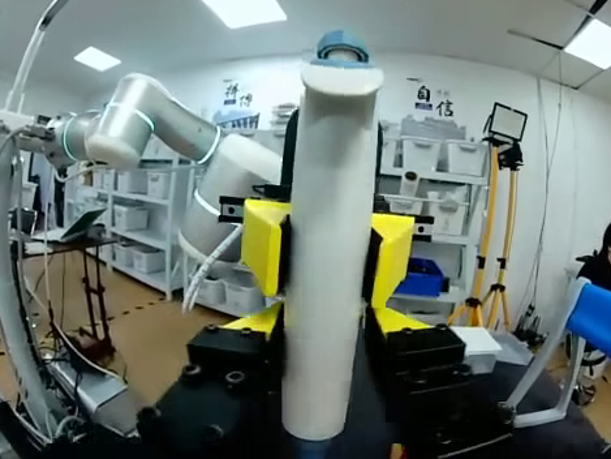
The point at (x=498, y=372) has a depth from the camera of 44.3 cm.
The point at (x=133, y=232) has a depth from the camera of 262.3 cm.
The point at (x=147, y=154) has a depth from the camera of 250.9 cm.
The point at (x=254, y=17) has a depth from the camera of 181.3 cm.
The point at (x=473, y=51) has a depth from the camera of 176.9 cm.
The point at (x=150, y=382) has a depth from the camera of 123.3 cm.
